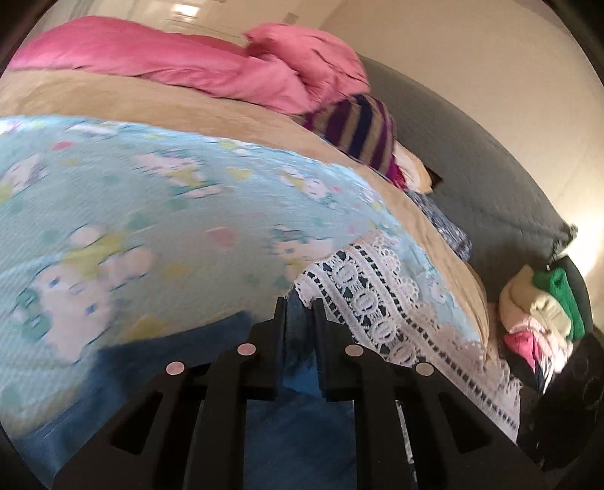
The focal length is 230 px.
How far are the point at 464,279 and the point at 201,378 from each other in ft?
2.546

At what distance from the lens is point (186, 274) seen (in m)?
0.170

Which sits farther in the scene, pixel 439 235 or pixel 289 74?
pixel 439 235

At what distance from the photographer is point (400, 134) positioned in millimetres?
1102

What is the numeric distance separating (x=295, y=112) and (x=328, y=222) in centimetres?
62.9

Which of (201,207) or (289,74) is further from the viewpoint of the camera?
(289,74)

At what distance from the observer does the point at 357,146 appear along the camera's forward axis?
2.543ft

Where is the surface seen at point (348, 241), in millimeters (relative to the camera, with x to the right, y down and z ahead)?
(73, -11, 341)

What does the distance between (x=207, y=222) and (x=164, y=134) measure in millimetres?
188

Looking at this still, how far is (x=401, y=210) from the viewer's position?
2.125ft

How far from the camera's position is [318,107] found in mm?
825

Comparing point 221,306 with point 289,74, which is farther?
point 289,74

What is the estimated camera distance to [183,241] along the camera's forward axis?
18.9 cm

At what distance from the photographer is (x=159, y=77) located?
0.420m

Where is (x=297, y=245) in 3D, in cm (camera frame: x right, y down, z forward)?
(-0.3, -0.3, 27.1)

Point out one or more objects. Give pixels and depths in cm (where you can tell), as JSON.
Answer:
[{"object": "striped pillow", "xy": [359, 128], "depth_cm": 76.3}, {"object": "pink duvet", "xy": [196, 64], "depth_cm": 45.3}, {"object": "white lace hem band", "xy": [381, 302]}, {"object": "grey headboard", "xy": [472, 170], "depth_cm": 88.1}, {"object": "light blue Hello Kitty sheet", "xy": [151, 211], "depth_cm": 18.6}]

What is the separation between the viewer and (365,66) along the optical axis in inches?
49.32

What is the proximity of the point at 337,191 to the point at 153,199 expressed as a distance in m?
0.337
